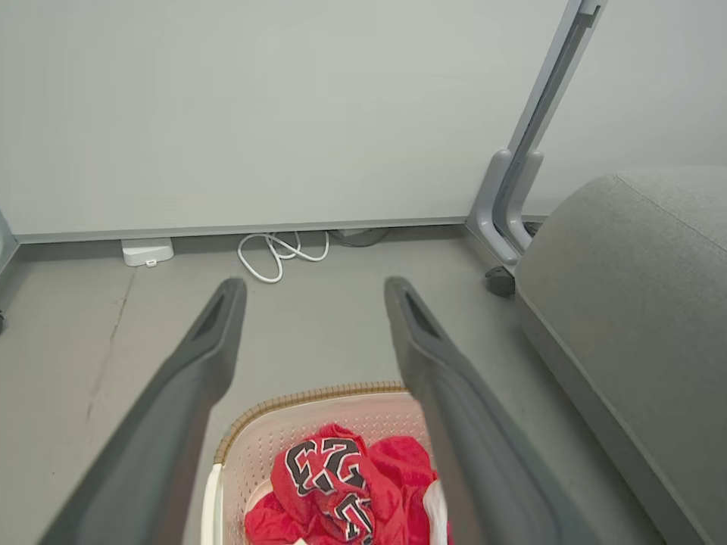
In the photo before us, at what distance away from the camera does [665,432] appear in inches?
16.46

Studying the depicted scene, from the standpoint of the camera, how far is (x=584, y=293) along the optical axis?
51.6 centimetres

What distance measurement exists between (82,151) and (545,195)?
0.950m

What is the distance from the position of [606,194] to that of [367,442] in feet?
1.478

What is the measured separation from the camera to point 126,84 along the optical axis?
496mm

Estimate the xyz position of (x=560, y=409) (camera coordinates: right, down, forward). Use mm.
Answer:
(312, 217, 618)

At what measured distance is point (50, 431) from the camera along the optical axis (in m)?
0.449

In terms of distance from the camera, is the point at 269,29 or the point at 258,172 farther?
the point at 258,172

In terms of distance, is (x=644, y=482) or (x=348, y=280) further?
(x=348, y=280)

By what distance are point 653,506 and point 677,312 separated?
0.233m

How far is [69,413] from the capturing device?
1.542 feet

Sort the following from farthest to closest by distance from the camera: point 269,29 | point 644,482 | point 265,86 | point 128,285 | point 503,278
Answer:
point 503,278 → point 128,285 → point 265,86 → point 269,29 → point 644,482

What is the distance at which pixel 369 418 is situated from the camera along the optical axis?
445 millimetres

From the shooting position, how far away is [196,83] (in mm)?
525

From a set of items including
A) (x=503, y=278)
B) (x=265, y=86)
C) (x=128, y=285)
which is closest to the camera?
(x=265, y=86)

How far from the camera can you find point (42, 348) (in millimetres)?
530

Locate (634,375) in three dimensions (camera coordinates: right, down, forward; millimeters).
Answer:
(313, 119, 452)

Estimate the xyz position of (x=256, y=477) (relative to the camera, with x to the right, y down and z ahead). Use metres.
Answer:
(-0.122, 0.236, 0.418)

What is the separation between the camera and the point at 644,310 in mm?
440

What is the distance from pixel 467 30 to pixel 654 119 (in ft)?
1.679

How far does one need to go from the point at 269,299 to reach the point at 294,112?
0.338 meters

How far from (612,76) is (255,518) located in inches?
36.52

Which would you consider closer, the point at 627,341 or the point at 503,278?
the point at 627,341
